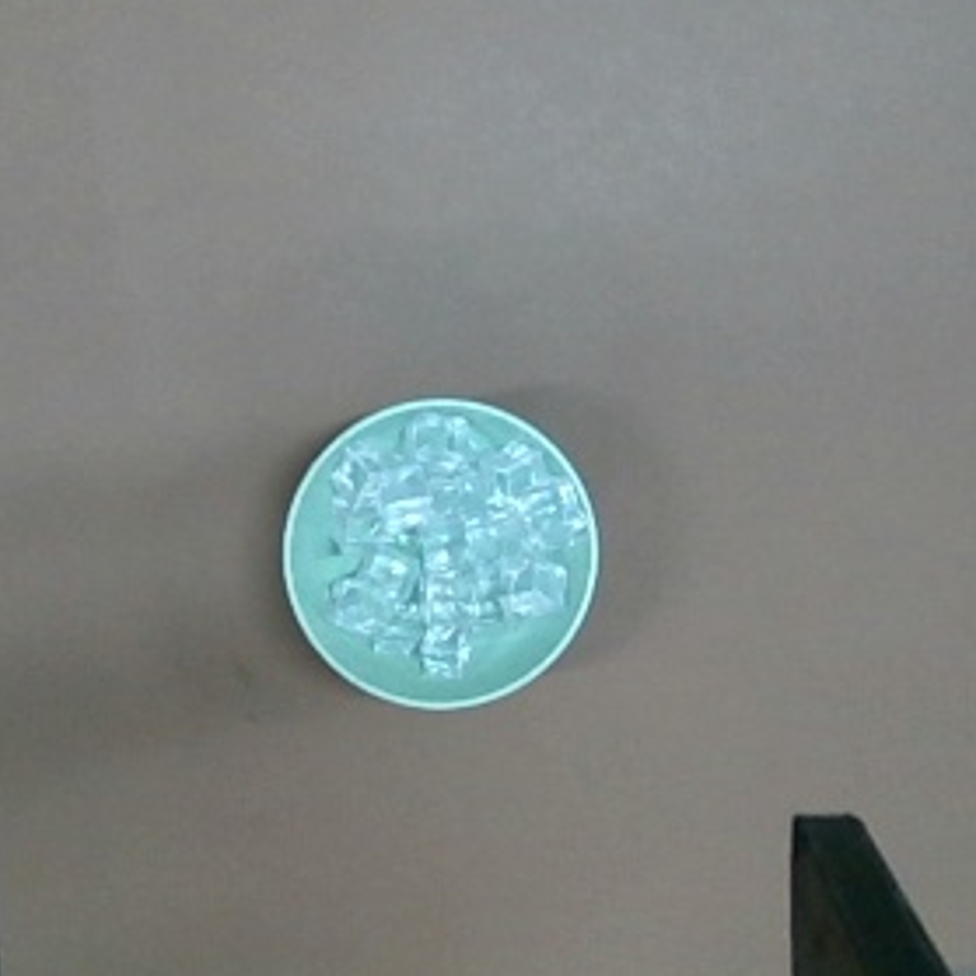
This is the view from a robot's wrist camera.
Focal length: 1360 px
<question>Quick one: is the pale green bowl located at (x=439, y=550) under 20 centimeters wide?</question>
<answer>Yes</answer>
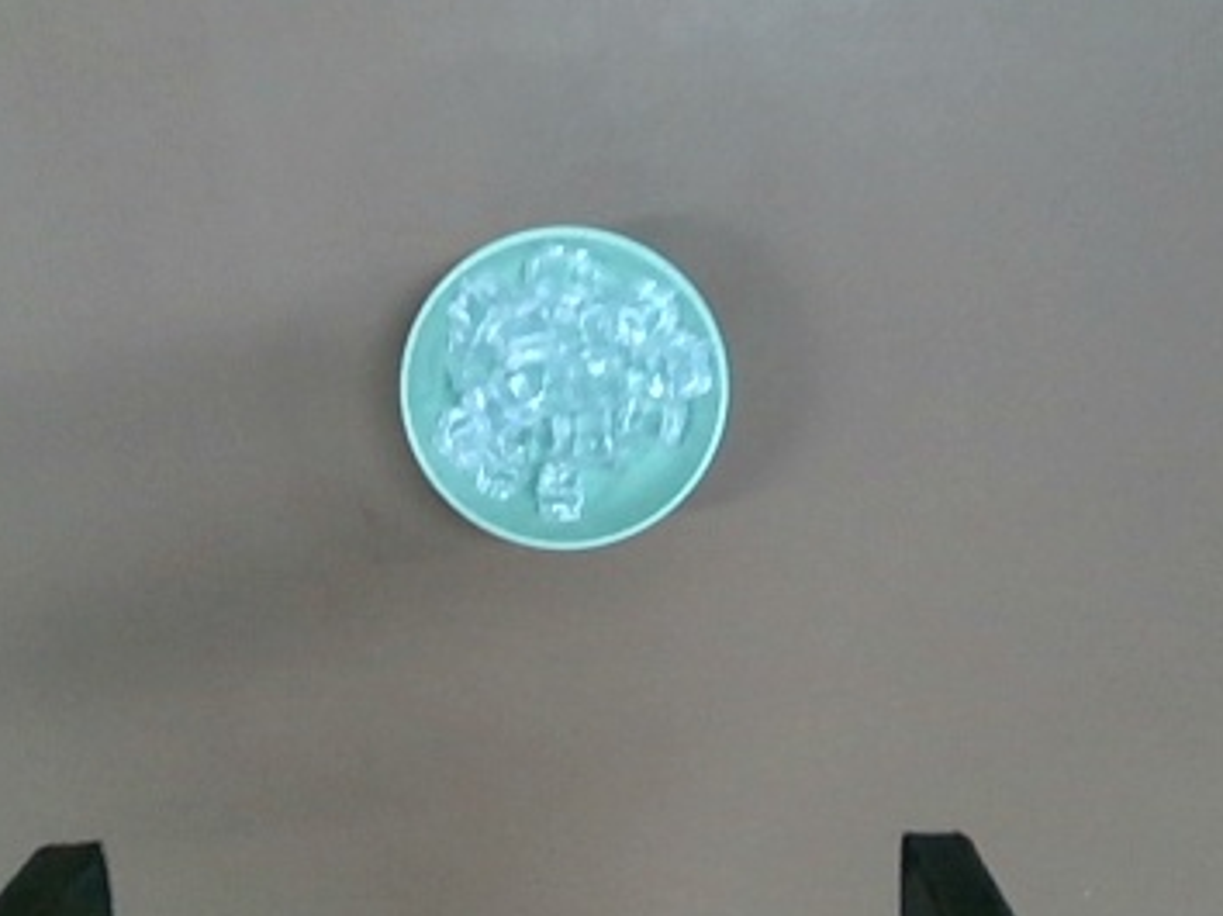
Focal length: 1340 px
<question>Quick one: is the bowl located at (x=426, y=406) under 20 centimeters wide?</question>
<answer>Yes</answer>
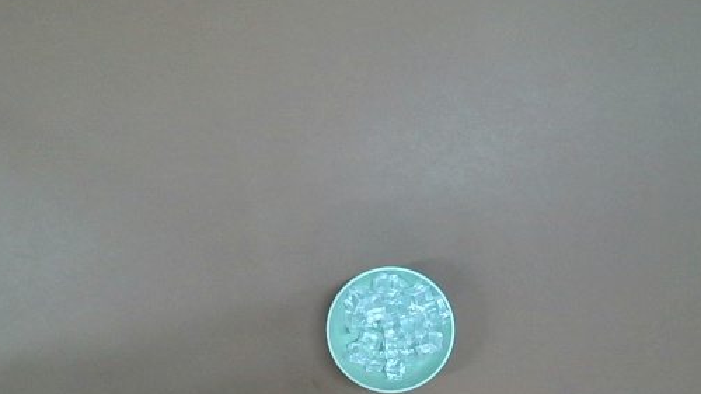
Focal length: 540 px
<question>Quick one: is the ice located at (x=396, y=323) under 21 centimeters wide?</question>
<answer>Yes</answer>
